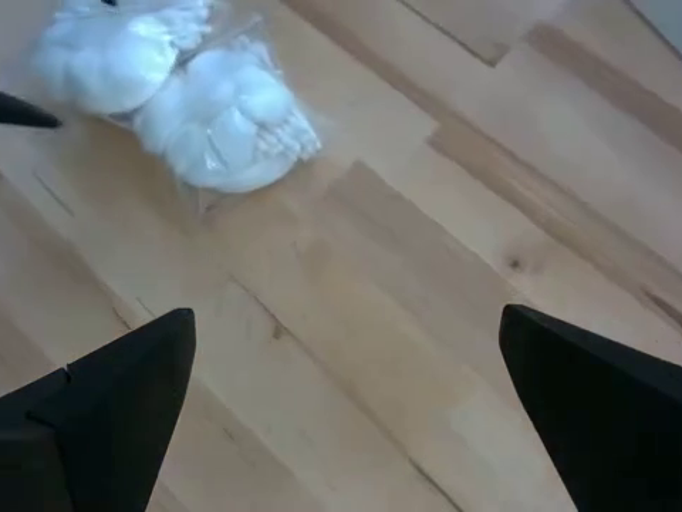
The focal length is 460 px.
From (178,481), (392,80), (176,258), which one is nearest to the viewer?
(178,481)

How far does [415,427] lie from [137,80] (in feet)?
0.697

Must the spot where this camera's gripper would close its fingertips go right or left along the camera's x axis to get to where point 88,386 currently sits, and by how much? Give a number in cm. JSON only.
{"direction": "left", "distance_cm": 4.2}

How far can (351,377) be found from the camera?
0.713ft

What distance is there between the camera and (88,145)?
24.1 cm

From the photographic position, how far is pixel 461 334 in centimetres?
22.2

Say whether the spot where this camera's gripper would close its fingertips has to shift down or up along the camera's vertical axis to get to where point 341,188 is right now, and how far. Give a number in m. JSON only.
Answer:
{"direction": "up", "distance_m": 0.053}

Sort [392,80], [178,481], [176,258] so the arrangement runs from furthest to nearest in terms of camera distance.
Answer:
[392,80] → [176,258] → [178,481]

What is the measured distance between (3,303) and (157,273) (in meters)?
0.080

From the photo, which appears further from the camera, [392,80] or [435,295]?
[392,80]

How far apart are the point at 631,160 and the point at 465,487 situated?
18.0cm

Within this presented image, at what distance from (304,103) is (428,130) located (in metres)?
0.067

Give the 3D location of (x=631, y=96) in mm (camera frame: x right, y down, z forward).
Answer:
(152, -84, 250)

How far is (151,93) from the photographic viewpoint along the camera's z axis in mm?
221

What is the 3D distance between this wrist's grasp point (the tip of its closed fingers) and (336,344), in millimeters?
114

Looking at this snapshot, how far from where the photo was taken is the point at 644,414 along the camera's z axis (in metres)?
0.075

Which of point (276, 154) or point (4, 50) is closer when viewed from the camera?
point (276, 154)

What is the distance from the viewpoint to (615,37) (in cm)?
25.8

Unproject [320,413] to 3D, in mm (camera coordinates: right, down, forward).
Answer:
(-10, 72, 214)

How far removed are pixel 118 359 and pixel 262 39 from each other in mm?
226

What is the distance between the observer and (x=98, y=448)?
2.60 inches

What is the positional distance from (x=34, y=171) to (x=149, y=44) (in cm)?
9.2

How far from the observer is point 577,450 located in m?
0.092

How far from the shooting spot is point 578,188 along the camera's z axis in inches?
9.40

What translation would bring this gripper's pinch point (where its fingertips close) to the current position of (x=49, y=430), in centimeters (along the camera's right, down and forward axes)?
(-4.0, 0.4, -5.4)

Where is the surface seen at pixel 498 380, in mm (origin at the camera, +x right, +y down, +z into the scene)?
(72, 57, 218)

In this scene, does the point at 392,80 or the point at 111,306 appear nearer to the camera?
the point at 111,306
